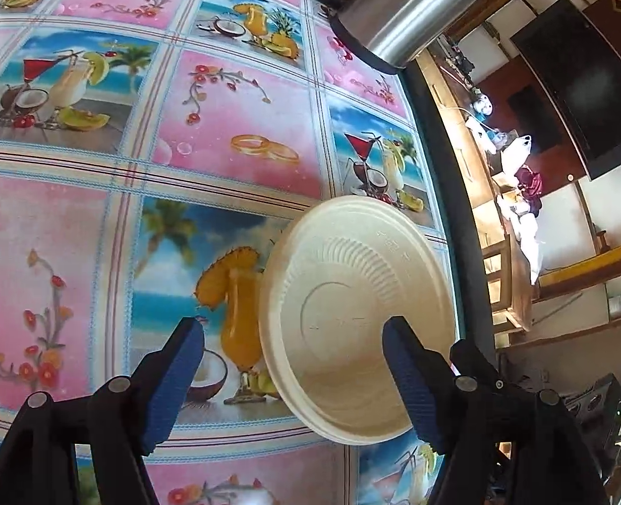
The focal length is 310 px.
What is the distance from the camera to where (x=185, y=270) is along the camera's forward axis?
163mm

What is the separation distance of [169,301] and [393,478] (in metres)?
0.21

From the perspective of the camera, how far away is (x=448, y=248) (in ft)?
1.03

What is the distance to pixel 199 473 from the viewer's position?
131 millimetres

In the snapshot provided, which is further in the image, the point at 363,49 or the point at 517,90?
the point at 517,90

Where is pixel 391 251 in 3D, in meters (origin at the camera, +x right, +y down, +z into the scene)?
(0.056, -0.001, 0.213)

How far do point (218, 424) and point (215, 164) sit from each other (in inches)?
6.27

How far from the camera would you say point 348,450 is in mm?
184

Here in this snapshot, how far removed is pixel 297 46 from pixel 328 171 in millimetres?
167

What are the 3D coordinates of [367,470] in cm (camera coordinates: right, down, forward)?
(4.4, 16.0, 18.5)

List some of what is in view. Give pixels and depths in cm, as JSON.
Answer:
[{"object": "cream disposable bowl", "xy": [348, 312], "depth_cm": 21.3}]

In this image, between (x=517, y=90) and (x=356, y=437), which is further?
(x=517, y=90)

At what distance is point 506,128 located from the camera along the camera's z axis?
184.3 cm

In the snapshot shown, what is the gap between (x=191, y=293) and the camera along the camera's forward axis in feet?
0.53

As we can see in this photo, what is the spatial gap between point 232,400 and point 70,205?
0.14 metres

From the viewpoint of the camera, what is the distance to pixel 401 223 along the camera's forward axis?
0.662ft

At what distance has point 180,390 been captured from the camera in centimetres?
8.5

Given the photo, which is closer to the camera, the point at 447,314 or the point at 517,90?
the point at 447,314
